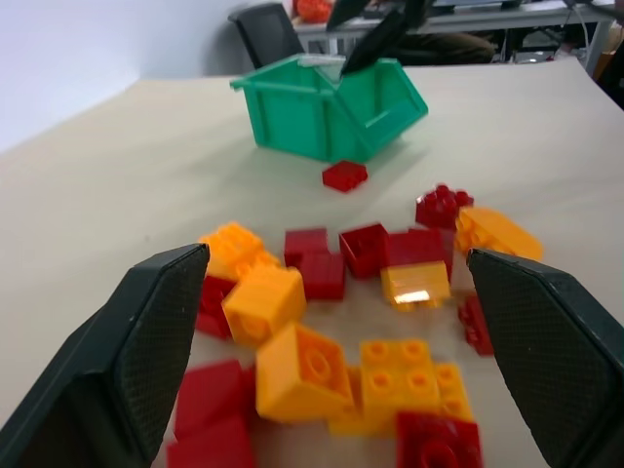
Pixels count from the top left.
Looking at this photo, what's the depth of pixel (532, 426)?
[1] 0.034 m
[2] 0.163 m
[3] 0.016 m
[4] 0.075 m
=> 4
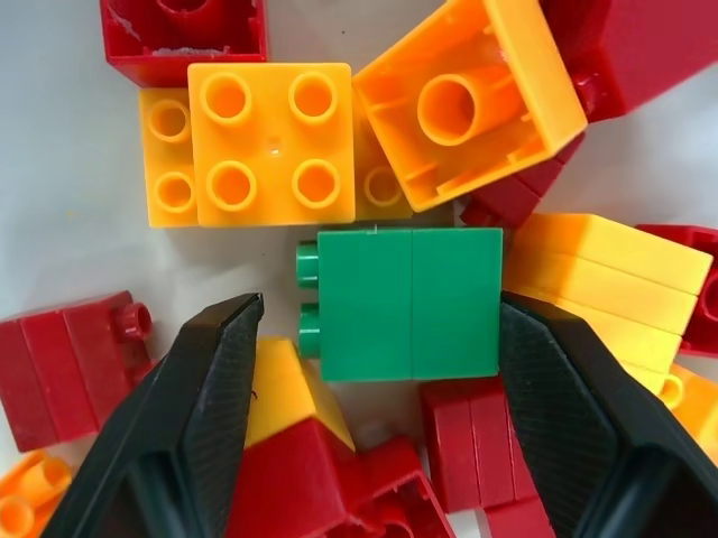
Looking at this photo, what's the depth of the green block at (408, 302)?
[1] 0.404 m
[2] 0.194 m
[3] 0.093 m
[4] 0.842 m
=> 3
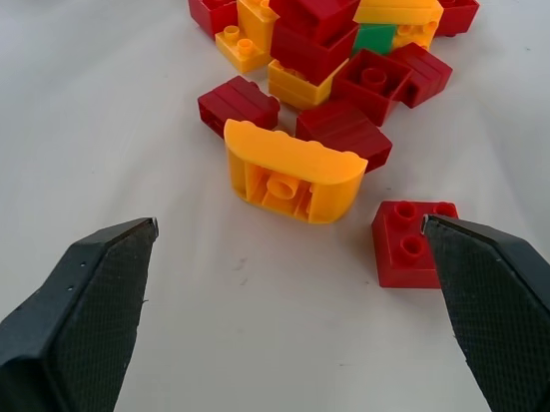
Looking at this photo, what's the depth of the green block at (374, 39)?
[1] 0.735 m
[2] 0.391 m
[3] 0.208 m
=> 3
